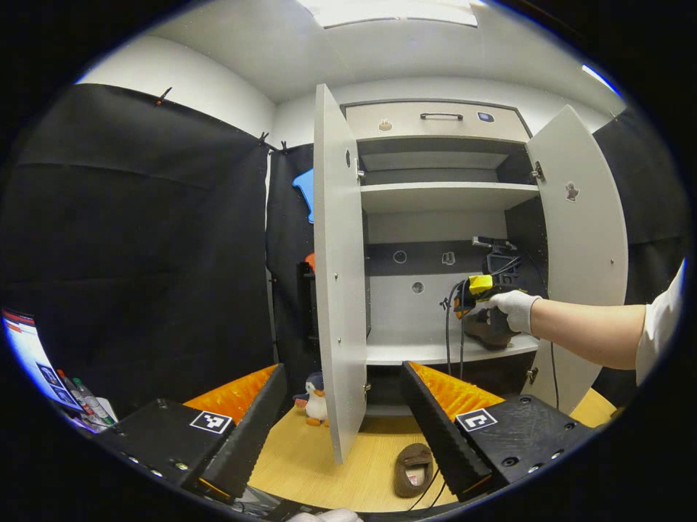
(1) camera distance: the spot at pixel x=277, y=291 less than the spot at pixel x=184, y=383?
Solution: No.
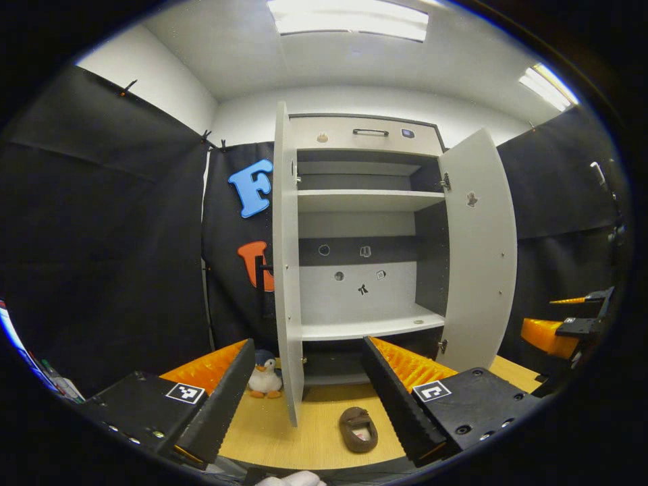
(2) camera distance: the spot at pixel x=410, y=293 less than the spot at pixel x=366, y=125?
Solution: No.
